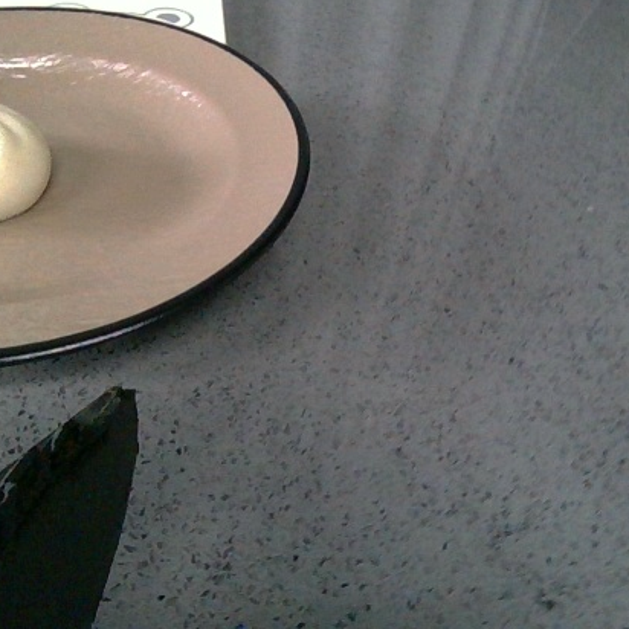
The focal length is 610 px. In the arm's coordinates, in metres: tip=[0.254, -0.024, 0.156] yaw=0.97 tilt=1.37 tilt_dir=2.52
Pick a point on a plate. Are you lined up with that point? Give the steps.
Plate: at (177, 141)
Spot straight below the gripper: (305, 627)
Offset right in the picture ≈ -0.070 m
Offset up in the picture ≈ 0.194 m
Picture right, in the arm's axes = (cos(yaw), sin(yaw)) = (cos(0.97), sin(0.97)) = (0.565, 0.825)
Picture up, in the arm's axes = (-sin(yaw), cos(yaw)) = (-0.825, 0.565)
Move = offset right × picture right + offset up × picture up = -0.070 × (0.565, 0.825) + 0.194 × (-0.825, 0.565) = (-0.200, 0.052) m
New position = tip + move = (0.254, -0.024) + (-0.200, 0.052) = (0.054, 0.028) m
Distance to move = √((-0.200)² + 0.052²) = 0.207 m
Lined up (within 0.02 m)? 0.207 ≥ 0.02, so no
